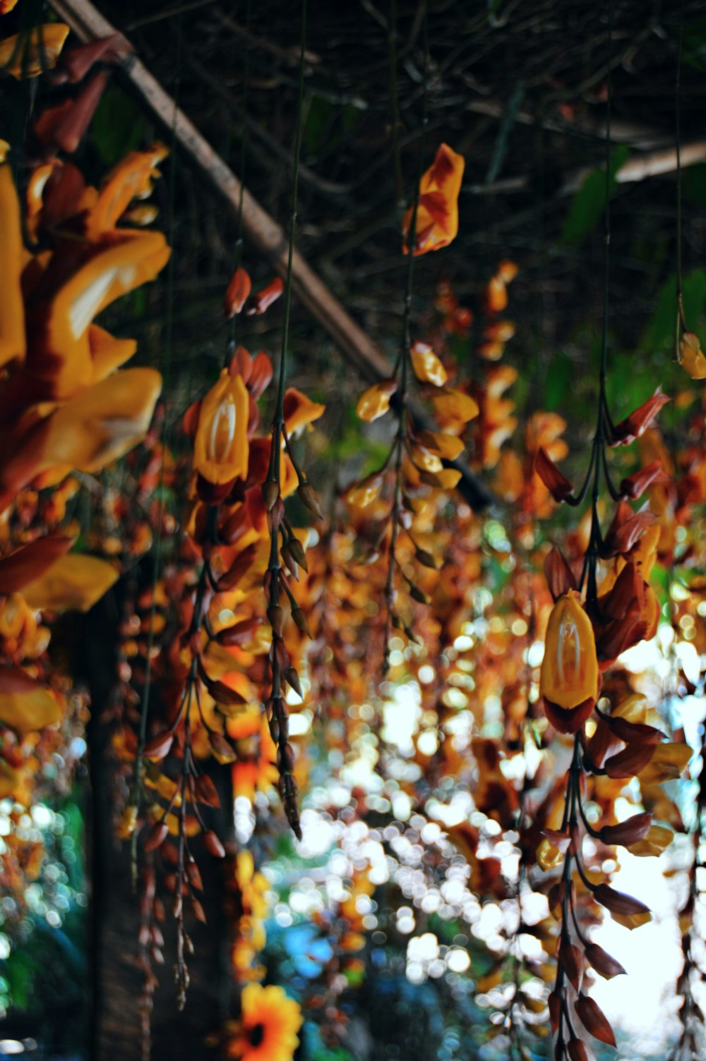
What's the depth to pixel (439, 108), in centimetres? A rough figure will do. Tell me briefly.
The depth of pixel (439, 108) is 80 centimetres.
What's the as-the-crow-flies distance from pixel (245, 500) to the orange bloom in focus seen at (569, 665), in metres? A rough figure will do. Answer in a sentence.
The vector from pixel (245, 500) to the orange bloom in focus seen at (569, 665) has a length of 0.13 metres.
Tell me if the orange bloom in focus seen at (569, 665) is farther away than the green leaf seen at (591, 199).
Nope.
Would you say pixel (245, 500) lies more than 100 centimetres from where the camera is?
Nope.
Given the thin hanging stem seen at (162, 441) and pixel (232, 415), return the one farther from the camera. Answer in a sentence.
For the thin hanging stem seen at (162, 441) versus pixel (232, 415), the deeper object is the thin hanging stem seen at (162, 441).
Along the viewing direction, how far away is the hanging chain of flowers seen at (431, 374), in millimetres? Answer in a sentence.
Along the camera's viewing axis, the hanging chain of flowers seen at (431, 374) is 502 millimetres out.
